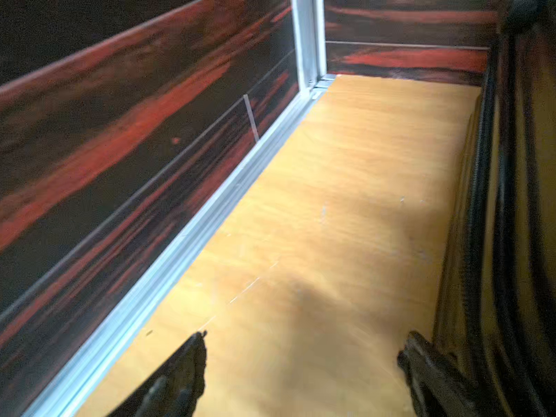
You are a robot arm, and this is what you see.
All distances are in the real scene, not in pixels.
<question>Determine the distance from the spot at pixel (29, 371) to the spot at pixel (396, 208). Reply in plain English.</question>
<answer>The spot at pixel (29, 371) and the spot at pixel (396, 208) sit about 34.9 cm from each other.</answer>
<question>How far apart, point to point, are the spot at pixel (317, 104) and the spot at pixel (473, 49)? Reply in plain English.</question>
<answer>Going straight from the spot at pixel (317, 104) to the spot at pixel (473, 49) covers 23.3 cm.</answer>
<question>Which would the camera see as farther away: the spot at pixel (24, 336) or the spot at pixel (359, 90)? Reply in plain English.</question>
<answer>Ranking the spot at pixel (24, 336) and the spot at pixel (359, 90) by depth, the farther comes out as the spot at pixel (359, 90).</answer>
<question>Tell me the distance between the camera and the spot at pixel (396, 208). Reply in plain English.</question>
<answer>From where the picture was taken, the spot at pixel (396, 208) is about 22.8 cm away.</answer>
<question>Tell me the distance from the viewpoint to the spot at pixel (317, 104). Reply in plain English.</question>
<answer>The camera sees the spot at pixel (317, 104) at a depth of 37.2 cm.</answer>
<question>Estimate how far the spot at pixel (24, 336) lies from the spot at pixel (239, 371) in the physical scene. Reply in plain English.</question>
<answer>The distance separating the spot at pixel (239, 371) and the spot at pixel (24, 336) is roughly 17.7 cm.</answer>
